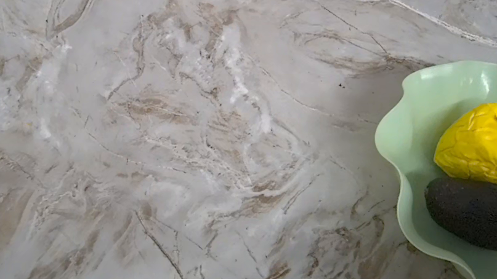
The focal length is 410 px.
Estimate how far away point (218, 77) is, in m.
0.44
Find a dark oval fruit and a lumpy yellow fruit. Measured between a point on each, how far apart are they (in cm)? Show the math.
Dark oval fruit: pixel (491, 216), depth ≈ 32.8 cm
Lumpy yellow fruit: pixel (487, 149), depth ≈ 33.7 cm
Difference across the image ≈ 4.9 cm
Depth difference = 33.7 - 32.8 = 0.9 cm
Straight-line distance = √(difference across the image² + depth difference²) = √(4.9² + 0.9²) = 5.0 cm
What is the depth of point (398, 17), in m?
0.50
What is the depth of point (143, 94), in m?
0.42
